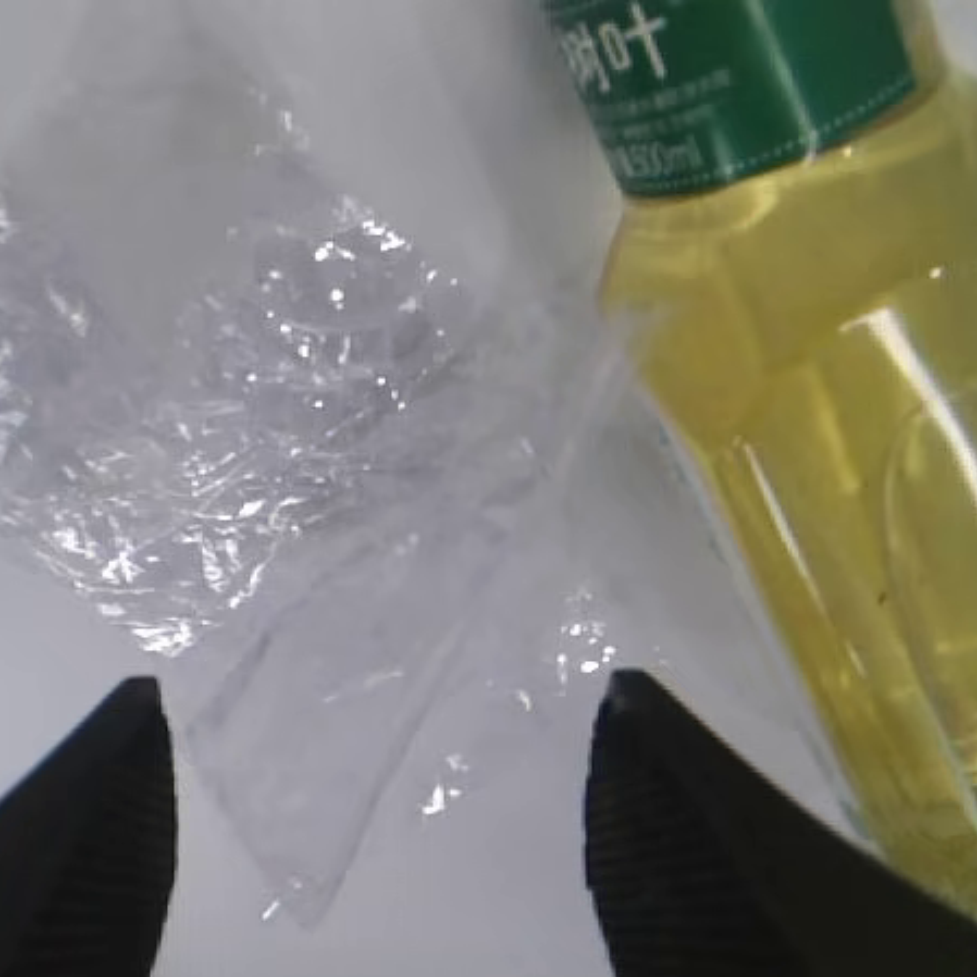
Q: From the wrist cam's point of view, where is the yellow bottle at (817,434) relative to the gripper's aim, horizontally and vertically? Reply in plain English.
A: That's 0.055m to the right and 0.024m up.
Q: How far in the gripper's pointing direction does the yellow bottle at (817,434) lie beyond the fingertips? Reply in plain English.
A: 0.021m along the approach axis.
